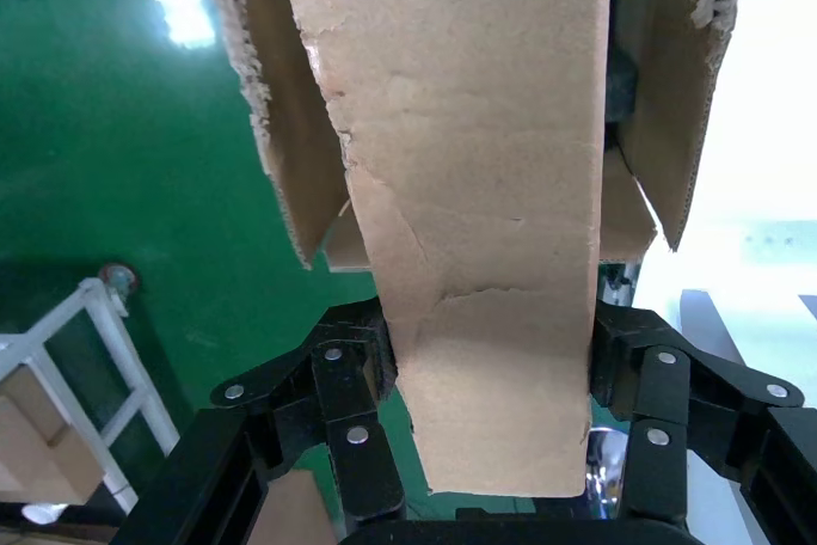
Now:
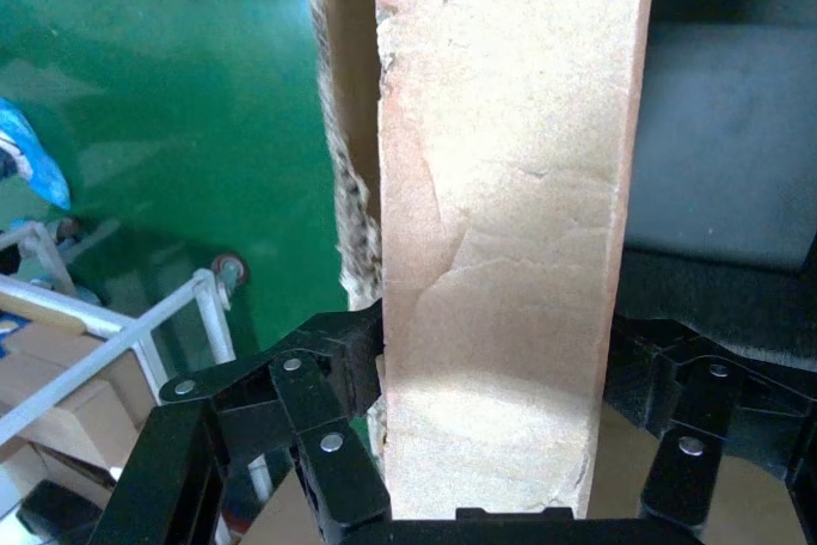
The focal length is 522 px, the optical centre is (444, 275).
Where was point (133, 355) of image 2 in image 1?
[27, 369]
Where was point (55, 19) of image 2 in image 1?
out of view
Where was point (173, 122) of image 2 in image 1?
[24, 132]
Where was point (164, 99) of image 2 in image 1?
[8, 109]
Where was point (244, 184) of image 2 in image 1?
[116, 184]
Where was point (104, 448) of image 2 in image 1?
[14, 468]
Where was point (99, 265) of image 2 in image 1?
out of view
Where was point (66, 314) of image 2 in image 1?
out of view
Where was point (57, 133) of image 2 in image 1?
out of view
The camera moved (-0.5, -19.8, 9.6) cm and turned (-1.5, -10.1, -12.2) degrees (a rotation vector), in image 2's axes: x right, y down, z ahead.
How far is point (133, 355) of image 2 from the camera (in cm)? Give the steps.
Match in image 1: (27, 369)
Lens distortion: small
Corrected for the turn = (27, 369) rotated by (1.5, 10.1, 12.2) degrees = (153, 275)
Parallax in y = 275 - 355 = -80 px
Pixels from centre = 275 - 275 = 0 px
Depth = (focal length * move down - pixels from centre * move ahead) / parallax = (522 * (-19.8) - 0 * 9.6) / (-80) = (-10335.6 - 0) / (-80) = -10335.6 / (-80) = 129.2 cm
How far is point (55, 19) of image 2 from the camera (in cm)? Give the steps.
Match in image 1: out of view, so can't triangulate
Depth ~ 138.8 cm
